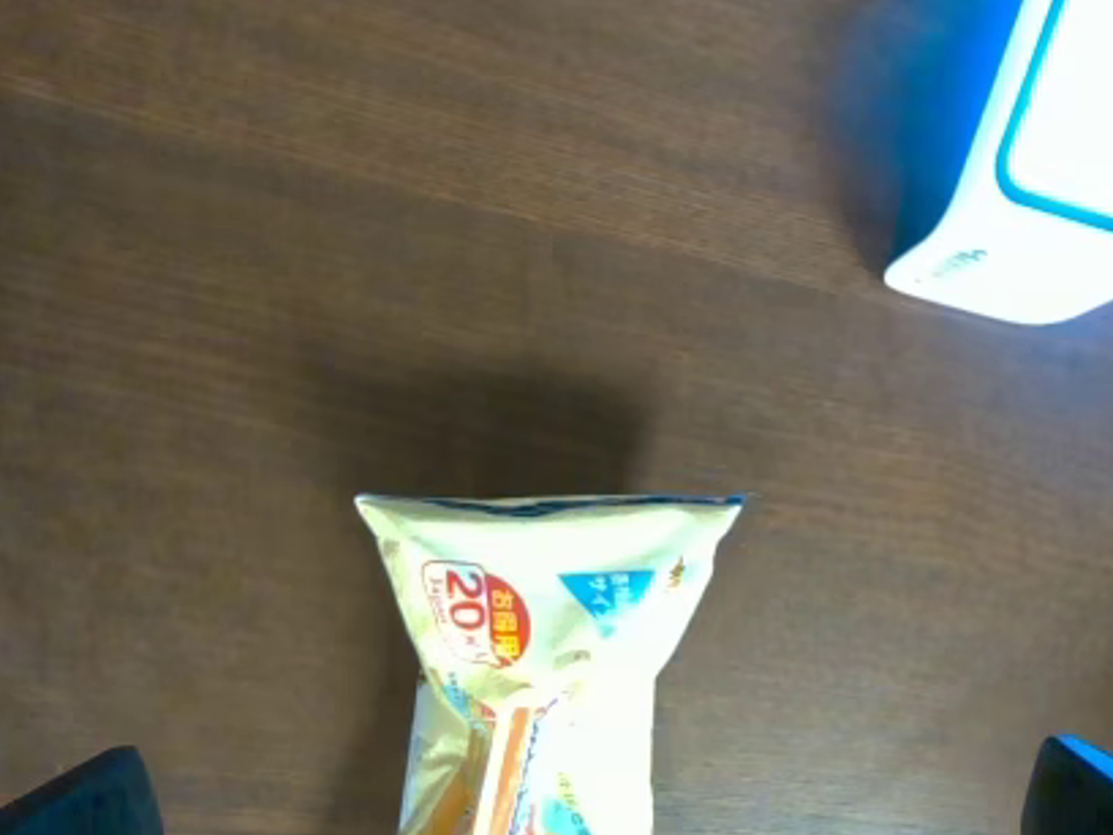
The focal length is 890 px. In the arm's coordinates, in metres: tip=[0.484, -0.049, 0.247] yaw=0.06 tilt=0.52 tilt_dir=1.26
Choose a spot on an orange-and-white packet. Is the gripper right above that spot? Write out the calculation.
Orange-and-white packet: pixel (551, 586)
Going straight down, the gripper lands at: (482, 617)
Offset right in the image: about 0.019 m
Offset up in the image: about 0.009 m
Image right, in the arm's axes = (cos(yaw), sin(yaw)) = (cos(0.06), sin(0.06)) = (0.998, 0.060)
Image up, in the arm's axes = (-sin(yaw), cos(yaw)) = (-0.060, 0.998)
Move = offset right * image right + offset up * image up = 0.019 * (0.998, 0.060) + 0.009 * (-0.060, 0.998) = (0.018, 0.010) m
Goal = tip + move = (0.484, -0.049) + (0.018, 0.010) = (0.502, -0.039) m
Distance to move = sqrt(0.018^2 + 0.010^2) = 0.021 m
Lined up (within 0.02 m)? 0.021 >= 0.02, so no
